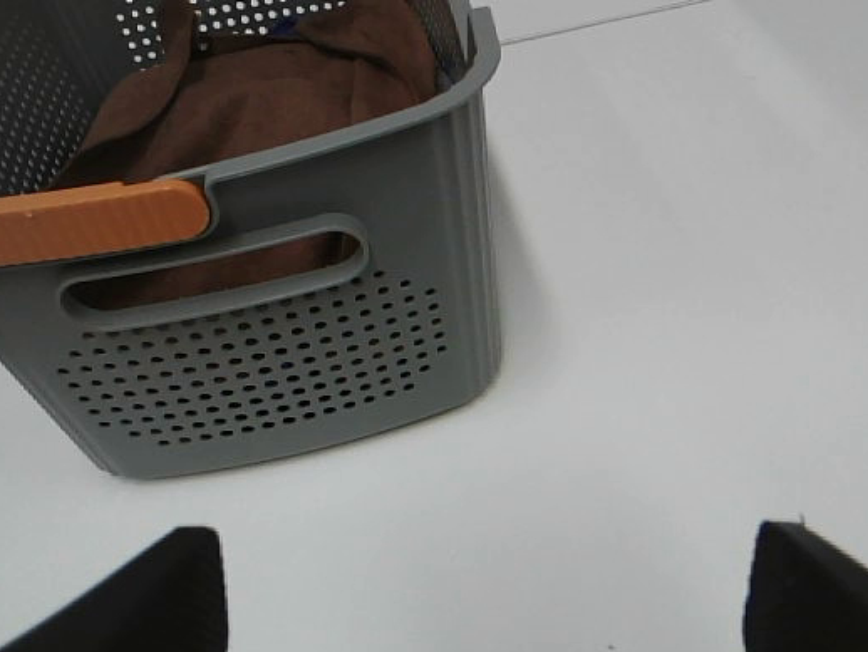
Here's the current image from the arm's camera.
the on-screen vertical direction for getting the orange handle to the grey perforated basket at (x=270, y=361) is down
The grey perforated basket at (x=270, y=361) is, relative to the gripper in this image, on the left.
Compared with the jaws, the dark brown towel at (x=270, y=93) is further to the left in the image.
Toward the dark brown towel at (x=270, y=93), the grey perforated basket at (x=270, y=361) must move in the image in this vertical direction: up.
